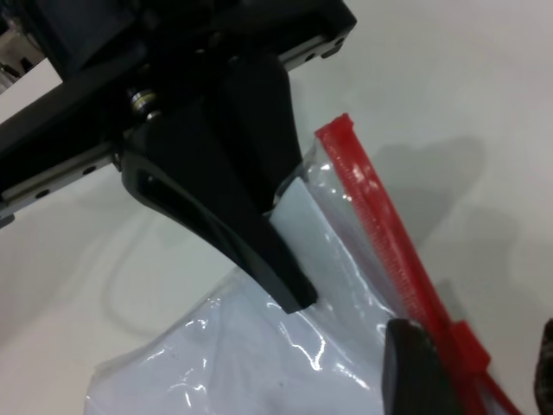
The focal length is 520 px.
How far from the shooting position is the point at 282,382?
0.229m

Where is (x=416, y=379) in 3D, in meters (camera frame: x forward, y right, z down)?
(0.097, 0.027, 0.031)

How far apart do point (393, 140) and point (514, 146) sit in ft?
0.196

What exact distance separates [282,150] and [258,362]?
0.398 feet

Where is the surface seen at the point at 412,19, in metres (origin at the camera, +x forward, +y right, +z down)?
(0.328, 0.087, -0.119)

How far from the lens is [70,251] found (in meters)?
0.360

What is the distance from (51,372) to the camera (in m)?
0.303

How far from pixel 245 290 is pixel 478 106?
14.9cm

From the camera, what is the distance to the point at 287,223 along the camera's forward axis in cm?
14.8

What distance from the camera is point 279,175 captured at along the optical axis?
15.4 cm

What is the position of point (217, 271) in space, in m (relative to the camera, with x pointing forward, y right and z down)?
(0.286, -0.030, 0.033)

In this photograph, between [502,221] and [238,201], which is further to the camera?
[502,221]

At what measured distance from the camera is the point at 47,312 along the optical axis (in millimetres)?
335

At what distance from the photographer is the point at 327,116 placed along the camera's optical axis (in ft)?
1.033

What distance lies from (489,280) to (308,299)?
96mm

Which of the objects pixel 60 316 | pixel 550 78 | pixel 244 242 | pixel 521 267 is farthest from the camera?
pixel 60 316

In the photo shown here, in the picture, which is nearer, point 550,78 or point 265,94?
point 265,94

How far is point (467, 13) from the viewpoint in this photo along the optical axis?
0.308 m

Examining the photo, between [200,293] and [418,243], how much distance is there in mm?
118

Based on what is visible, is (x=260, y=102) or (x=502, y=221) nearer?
(x=260, y=102)

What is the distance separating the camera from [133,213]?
350mm

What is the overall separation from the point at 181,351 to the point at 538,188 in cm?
18.1

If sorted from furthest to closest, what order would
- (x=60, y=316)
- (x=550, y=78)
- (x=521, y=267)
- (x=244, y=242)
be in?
(x=60, y=316)
(x=550, y=78)
(x=521, y=267)
(x=244, y=242)
